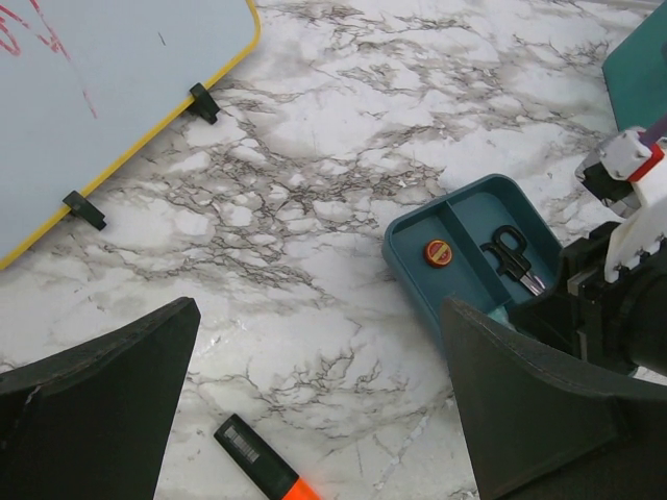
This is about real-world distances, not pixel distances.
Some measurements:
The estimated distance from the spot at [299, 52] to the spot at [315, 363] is thirty-four centimetres.
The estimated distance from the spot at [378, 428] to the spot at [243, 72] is thirty-nine centimetres.
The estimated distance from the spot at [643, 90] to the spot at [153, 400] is sixty centimetres.
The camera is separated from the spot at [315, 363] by thirty-six centimetres.
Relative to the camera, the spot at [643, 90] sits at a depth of forty-eight centimetres.
